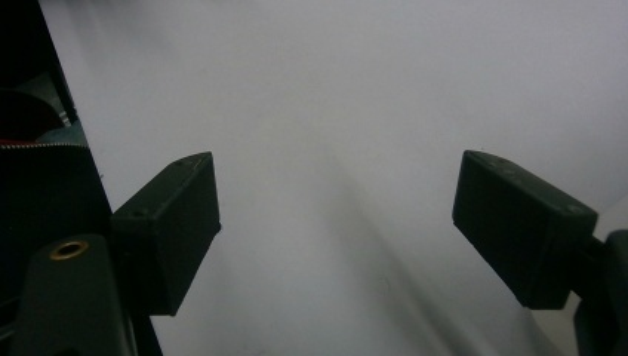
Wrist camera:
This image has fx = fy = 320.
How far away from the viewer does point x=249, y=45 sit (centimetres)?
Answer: Approximately 23.4 centimeters.
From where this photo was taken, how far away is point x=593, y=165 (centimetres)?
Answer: Approximately 15.4 centimeters.
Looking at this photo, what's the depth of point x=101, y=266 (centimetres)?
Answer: Approximately 6.3 centimeters.
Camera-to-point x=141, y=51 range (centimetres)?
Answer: Approximately 25.0 centimeters.
